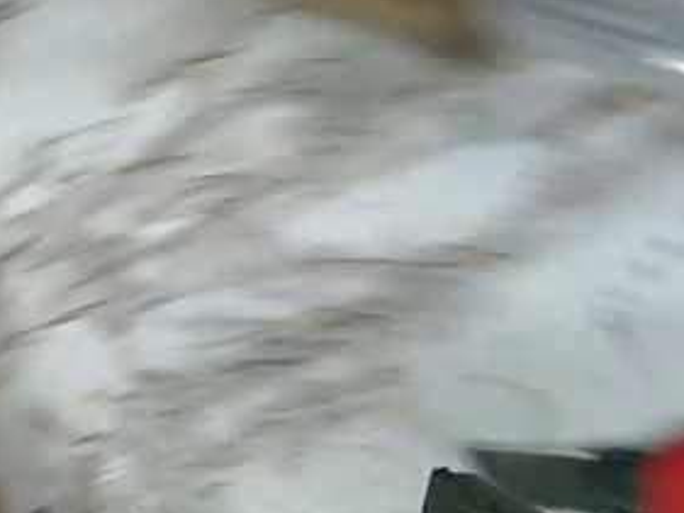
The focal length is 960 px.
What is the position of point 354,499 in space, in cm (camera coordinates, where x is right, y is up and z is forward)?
(0.4, -7.4, 28.9)

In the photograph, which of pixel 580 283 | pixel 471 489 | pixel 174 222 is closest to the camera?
pixel 471 489

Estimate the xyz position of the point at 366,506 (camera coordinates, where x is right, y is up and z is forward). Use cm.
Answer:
(0.7, -7.6, 28.8)

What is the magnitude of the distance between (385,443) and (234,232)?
7.8 centimetres

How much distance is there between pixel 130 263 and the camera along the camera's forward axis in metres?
0.30

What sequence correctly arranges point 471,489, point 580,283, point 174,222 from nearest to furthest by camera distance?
point 471,489 → point 580,283 → point 174,222

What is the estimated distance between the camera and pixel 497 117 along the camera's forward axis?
0.27 m

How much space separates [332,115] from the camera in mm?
283

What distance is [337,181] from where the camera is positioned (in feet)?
0.93

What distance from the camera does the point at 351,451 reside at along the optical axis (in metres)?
0.29

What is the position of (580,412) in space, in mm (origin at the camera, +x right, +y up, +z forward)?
(65, -44, 273)

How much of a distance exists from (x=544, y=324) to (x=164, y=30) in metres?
0.14

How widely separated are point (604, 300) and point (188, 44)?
0.459 feet

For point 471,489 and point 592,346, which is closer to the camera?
point 471,489

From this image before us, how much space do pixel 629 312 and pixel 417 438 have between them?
0.222 feet

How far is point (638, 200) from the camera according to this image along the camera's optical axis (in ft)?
0.88

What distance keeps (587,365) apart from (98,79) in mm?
168

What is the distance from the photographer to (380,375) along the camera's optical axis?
0.28 m

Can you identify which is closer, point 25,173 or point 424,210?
point 424,210

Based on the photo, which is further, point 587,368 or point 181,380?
point 181,380

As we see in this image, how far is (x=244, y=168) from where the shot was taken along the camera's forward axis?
290 millimetres

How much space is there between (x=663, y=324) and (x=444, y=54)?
3.67 inches

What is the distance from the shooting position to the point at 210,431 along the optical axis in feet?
0.98
